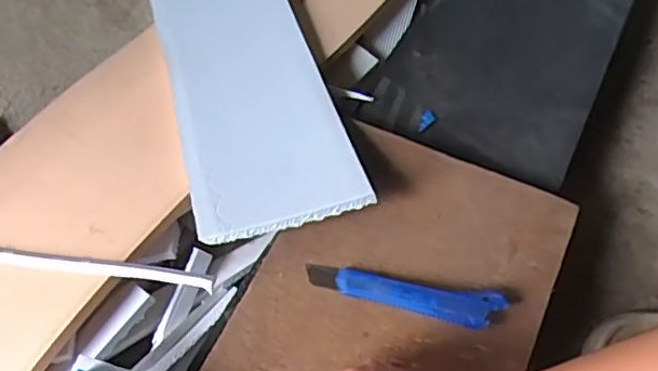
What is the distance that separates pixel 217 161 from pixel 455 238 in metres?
0.22

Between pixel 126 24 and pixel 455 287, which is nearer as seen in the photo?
pixel 455 287

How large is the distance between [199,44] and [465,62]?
0.958ft

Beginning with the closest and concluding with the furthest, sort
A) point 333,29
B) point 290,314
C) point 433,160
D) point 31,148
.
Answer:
point 290,314 < point 433,160 < point 31,148 < point 333,29

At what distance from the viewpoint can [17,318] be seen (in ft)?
1.71

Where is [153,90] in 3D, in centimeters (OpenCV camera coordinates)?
(-18.5, -10.1, 63.9)

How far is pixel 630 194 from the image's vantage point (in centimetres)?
63.4

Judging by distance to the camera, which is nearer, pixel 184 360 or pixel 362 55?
pixel 184 360

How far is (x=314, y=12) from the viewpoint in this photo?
0.74 meters

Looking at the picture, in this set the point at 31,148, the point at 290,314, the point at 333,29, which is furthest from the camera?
the point at 333,29

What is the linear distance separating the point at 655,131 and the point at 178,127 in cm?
51.0

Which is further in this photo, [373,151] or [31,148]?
[31,148]

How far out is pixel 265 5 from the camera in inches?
28.40

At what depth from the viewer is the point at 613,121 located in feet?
2.21

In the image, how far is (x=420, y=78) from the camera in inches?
24.84

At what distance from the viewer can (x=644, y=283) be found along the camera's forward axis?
0.59 m

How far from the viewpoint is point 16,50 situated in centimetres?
75.1

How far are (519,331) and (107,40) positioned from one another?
581 millimetres

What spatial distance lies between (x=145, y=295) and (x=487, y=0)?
0.49m

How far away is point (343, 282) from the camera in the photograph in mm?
507

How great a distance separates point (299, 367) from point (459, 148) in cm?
25.6

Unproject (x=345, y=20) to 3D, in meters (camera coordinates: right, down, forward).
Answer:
(0.019, -0.195, 0.716)

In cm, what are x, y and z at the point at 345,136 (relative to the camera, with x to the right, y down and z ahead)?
(1.5, -4.4, 55.6)
